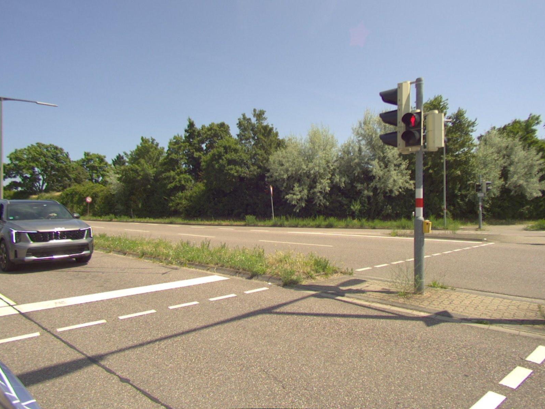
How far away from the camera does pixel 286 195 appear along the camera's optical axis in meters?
28.7

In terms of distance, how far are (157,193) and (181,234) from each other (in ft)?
62.7

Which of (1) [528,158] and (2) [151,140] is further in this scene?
(2) [151,140]

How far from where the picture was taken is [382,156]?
26.1 meters

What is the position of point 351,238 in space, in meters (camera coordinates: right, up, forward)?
(3.40, -1.43, 14.67)

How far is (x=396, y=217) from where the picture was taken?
26.3m

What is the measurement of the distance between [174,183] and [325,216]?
16205mm

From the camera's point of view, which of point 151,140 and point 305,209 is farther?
point 151,140

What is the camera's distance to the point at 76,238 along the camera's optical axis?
328 inches

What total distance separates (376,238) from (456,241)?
3045 millimetres

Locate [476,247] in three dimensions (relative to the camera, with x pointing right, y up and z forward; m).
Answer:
(6.69, -1.39, 11.17)

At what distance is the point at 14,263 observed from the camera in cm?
793

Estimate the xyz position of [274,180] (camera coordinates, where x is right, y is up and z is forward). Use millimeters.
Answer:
(124, 1920, 28387)

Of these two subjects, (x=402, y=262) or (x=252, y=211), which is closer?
(x=402, y=262)

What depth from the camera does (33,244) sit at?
774 cm

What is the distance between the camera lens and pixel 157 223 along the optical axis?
29.0 meters

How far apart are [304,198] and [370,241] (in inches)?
534

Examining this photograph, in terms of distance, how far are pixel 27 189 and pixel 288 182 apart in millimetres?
62018

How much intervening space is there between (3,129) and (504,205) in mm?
37533

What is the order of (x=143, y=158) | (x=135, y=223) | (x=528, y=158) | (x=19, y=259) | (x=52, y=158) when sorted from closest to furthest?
1. (x=19, y=259)
2. (x=528, y=158)
3. (x=135, y=223)
4. (x=143, y=158)
5. (x=52, y=158)

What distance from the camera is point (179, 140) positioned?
119 ft

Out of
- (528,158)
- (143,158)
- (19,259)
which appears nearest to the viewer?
(19,259)

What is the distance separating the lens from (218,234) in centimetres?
1797
